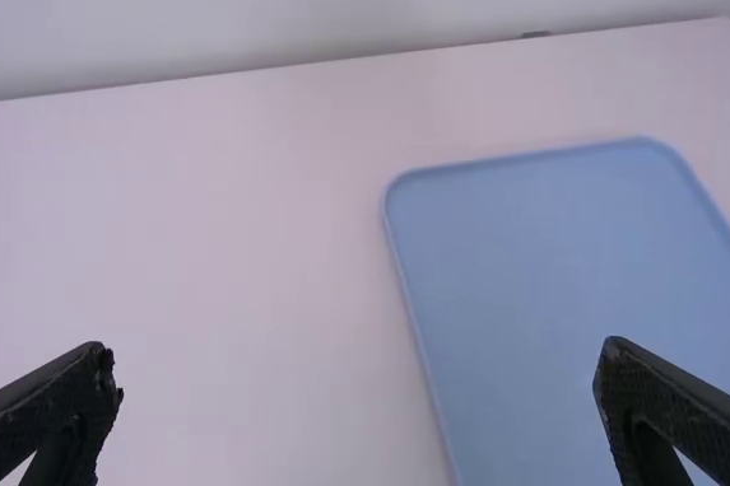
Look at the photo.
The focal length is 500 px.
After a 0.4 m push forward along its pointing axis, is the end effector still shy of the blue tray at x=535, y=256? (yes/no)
no
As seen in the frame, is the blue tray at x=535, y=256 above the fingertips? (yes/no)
Yes.
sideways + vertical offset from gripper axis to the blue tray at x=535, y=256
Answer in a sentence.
To line the gripper up with the blue tray at x=535, y=256 in its own frame, it should move 138 mm to the right and 141 mm down.
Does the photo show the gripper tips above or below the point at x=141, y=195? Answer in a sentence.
In the photo, the gripper tips are below the point at x=141, y=195.
